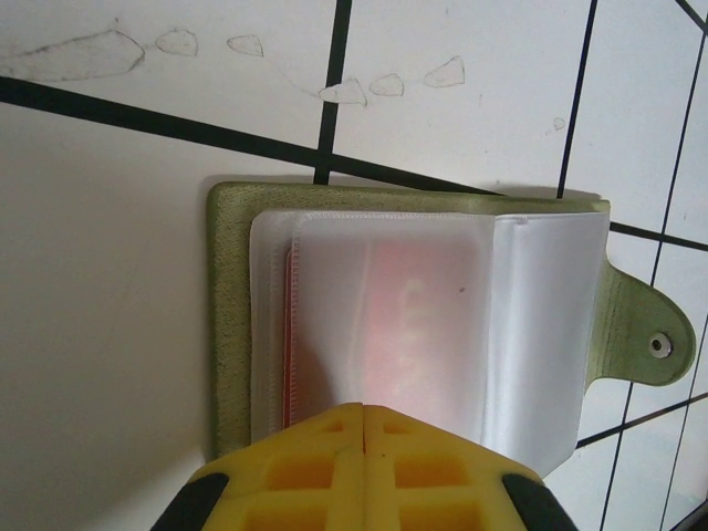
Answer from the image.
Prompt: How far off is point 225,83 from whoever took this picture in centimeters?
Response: 8.4 cm.

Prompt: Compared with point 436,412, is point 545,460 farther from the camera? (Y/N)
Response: Y

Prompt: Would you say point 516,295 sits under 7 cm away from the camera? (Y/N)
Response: N

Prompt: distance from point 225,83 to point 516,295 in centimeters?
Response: 9.8 cm

